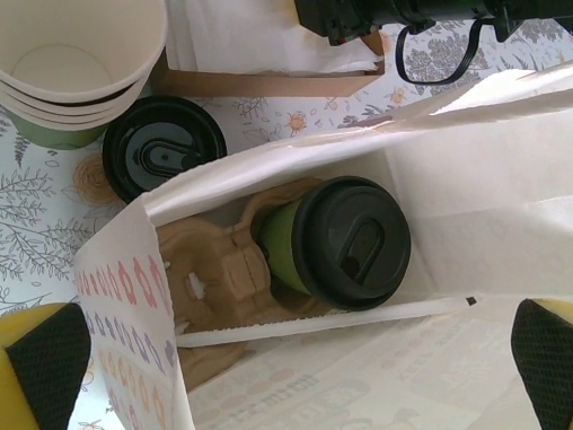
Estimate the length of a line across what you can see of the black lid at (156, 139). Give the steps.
Real span ≈ 8.8 cm
Opposite edges: (104, 165), (208, 115)
Apparent span = √((208 - 104)² + (165 - 115)²) = 115 px
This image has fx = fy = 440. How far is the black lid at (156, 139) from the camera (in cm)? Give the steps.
Depth = focal length × real span / apparent span = 440 × 8.8 / 115 = 33.7 cm
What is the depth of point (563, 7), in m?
0.227
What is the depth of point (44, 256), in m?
0.304
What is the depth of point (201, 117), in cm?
35.5
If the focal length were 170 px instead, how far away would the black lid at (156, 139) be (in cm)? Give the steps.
Depth = focal length × real span / apparent span = 170 × 8.8 / 115 = 13.0 cm
